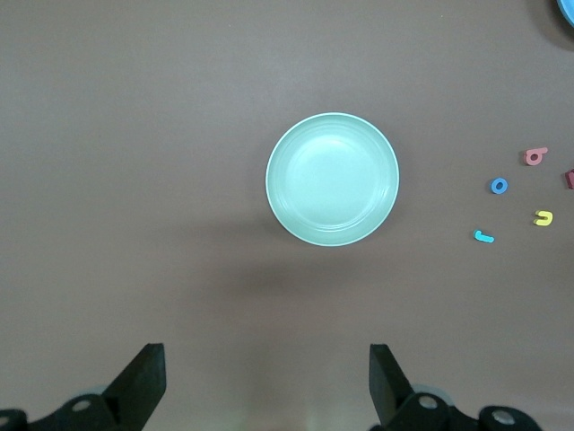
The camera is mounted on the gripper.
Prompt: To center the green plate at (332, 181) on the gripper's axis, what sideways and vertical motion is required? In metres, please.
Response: To line the gripper up with the green plate at (332, 181) in its own frame, it should move 0.075 metres right and 0.087 metres up.

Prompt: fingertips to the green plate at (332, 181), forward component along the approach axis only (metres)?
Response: Something like 0.381 metres.

